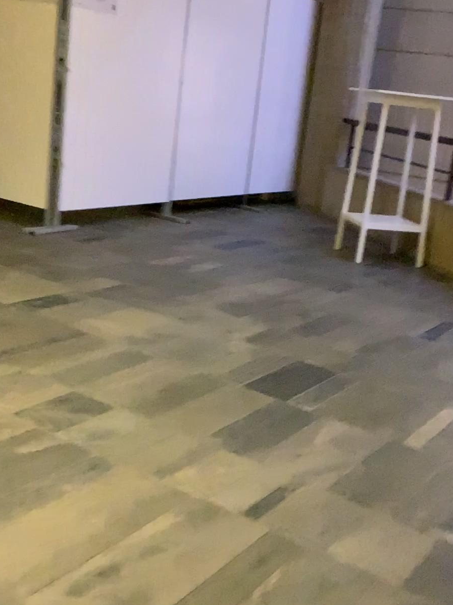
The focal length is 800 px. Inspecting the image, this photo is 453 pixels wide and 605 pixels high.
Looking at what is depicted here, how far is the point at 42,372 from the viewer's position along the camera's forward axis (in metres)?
2.95

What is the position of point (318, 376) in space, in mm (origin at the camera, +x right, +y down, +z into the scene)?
(376, 300, 3275)

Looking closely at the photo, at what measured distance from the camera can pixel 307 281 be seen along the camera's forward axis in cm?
481

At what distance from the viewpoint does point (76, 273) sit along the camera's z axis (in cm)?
436

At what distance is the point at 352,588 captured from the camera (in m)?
1.89

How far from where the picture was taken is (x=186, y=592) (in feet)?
5.93

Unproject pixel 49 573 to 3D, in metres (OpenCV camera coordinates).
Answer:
(-0.39, 0.60, 1.82)

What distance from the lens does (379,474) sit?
2.47 m

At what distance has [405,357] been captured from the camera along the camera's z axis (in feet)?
11.9

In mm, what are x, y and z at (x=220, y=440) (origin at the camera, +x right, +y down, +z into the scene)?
(-19, 440, 2579)

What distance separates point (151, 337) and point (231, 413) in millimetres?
799

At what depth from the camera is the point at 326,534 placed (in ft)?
6.89

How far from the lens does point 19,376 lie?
2.90 meters
